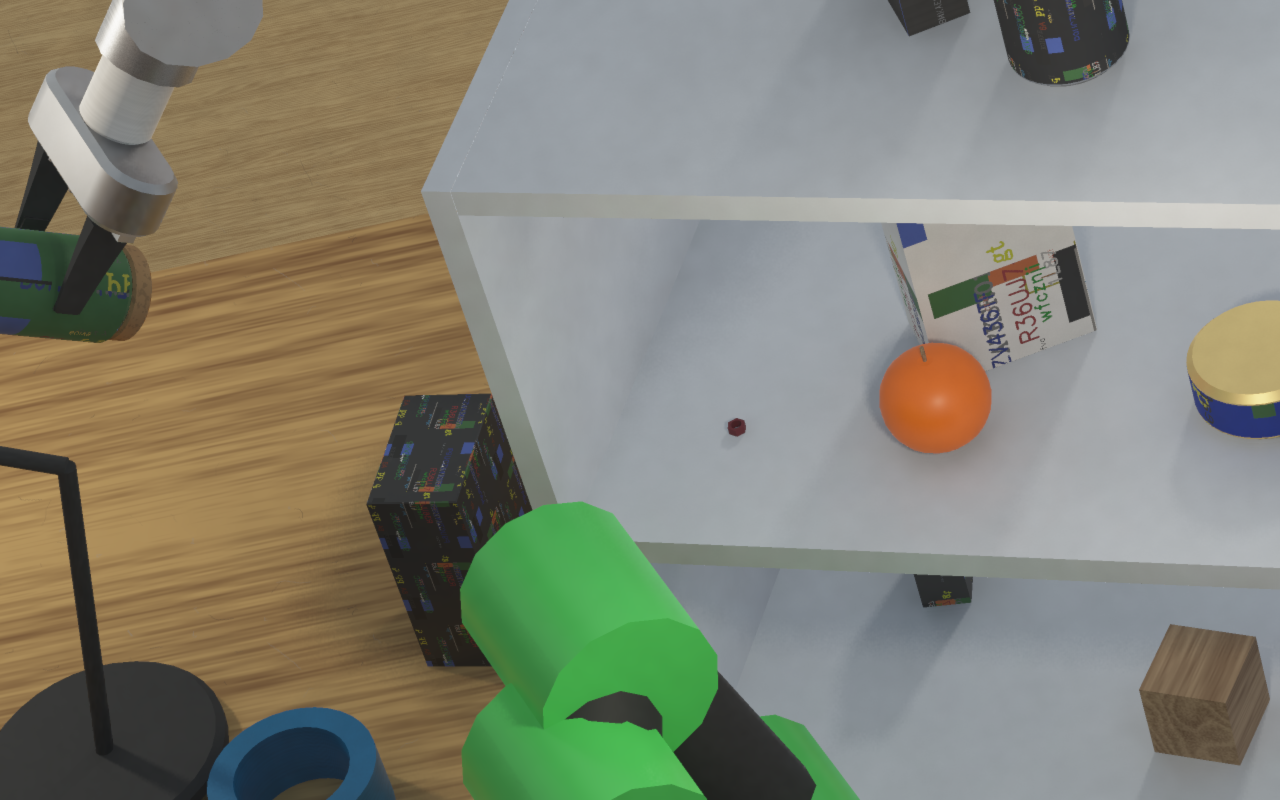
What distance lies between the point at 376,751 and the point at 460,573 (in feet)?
0.421

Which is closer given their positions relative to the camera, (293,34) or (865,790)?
(865,790)

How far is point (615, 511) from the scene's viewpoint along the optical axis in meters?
3.059

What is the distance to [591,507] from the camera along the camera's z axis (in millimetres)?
2882

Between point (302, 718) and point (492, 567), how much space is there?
51.7 cm

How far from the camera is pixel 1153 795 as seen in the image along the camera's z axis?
316.5 centimetres

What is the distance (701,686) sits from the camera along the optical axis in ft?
9.305

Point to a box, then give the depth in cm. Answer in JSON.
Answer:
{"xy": [443, 511], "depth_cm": 331.2}

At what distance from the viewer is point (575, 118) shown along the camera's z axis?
2897 mm

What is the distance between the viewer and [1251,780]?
3.155m

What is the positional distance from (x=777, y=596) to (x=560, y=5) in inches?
21.26

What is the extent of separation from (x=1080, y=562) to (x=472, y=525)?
20.61 inches

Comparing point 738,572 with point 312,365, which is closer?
point 738,572

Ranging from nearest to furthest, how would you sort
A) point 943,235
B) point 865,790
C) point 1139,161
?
point 1139,161 < point 943,235 < point 865,790

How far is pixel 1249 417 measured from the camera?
2960 mm

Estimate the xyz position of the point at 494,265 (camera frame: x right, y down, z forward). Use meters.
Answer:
(-0.081, -0.075, 2.936)

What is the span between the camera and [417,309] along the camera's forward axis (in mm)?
3686

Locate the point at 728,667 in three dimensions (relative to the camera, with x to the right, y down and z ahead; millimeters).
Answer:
(55, 167, 3301)

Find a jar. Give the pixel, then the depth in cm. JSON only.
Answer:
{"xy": [42, 280], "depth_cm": 341.3}
